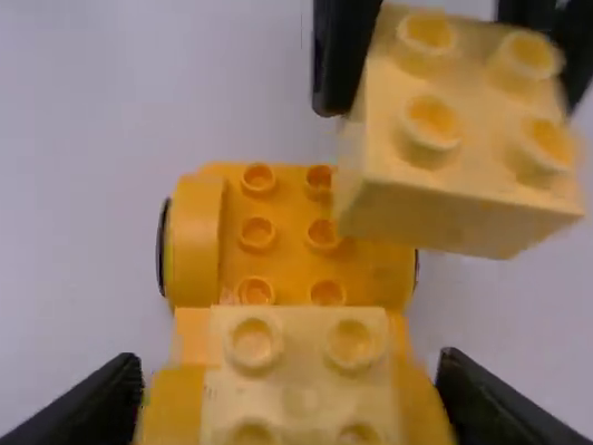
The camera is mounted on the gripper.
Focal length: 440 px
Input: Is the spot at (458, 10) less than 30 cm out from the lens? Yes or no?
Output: yes
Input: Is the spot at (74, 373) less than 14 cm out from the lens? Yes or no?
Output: yes
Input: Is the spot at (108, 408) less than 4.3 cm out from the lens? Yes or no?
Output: no
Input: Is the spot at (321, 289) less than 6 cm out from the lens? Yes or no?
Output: no
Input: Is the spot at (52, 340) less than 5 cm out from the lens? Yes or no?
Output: no
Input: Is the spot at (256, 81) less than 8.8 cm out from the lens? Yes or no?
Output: no
